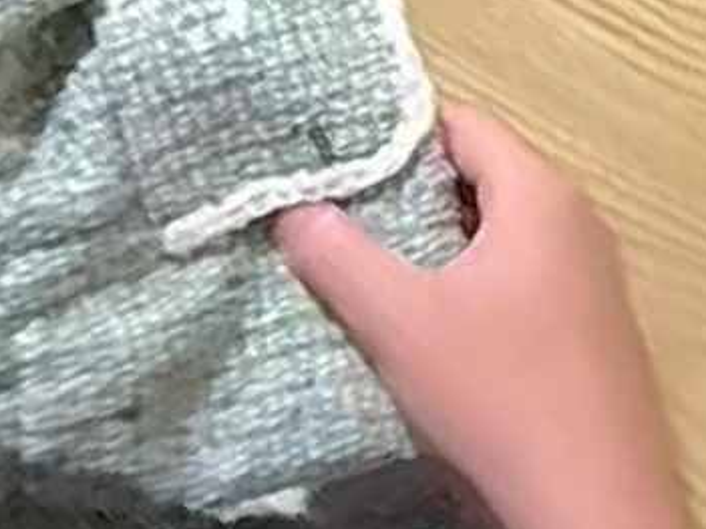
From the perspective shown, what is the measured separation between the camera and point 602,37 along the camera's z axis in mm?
493

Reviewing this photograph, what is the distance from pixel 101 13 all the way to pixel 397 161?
0.096 m

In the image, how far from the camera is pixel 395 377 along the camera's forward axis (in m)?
0.372

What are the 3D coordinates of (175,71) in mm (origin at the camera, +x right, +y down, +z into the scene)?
(-50, -55, 386)

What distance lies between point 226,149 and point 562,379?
4.42 inches

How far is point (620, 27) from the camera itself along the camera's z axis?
495 millimetres

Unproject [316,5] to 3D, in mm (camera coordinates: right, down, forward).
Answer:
(-10, -74, 395)

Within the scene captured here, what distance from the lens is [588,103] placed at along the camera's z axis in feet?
1.595

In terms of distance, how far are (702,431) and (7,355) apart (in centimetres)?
22.7

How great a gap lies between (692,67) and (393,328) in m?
0.181

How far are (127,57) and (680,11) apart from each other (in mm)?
211

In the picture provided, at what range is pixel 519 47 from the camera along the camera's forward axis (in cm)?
48.7

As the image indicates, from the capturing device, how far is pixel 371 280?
1.251ft

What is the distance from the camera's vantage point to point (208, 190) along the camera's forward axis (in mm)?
400

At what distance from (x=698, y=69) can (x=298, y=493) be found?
206mm

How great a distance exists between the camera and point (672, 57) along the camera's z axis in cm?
49.4

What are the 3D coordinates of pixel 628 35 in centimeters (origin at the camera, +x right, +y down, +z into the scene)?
(9.4, -8.0, 49.4)

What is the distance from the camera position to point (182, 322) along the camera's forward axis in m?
0.394
